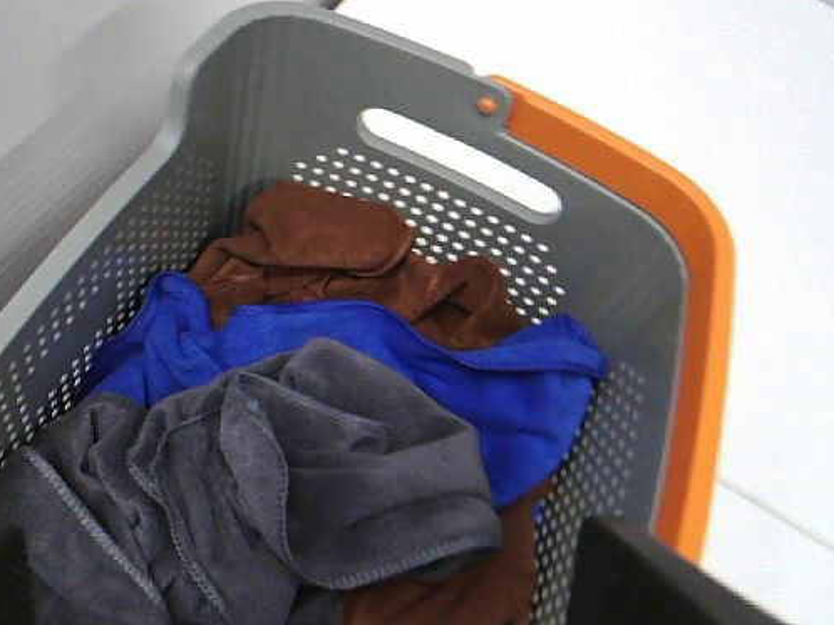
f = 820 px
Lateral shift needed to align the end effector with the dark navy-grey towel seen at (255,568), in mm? 17 mm left
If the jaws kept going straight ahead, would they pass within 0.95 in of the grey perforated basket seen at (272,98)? no
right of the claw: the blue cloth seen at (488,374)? yes
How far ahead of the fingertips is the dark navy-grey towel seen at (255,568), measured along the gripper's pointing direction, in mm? 216 mm
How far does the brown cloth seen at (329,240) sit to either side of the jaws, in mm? 22 mm right
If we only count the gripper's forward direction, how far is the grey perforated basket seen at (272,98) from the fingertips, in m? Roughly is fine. 0.37 m
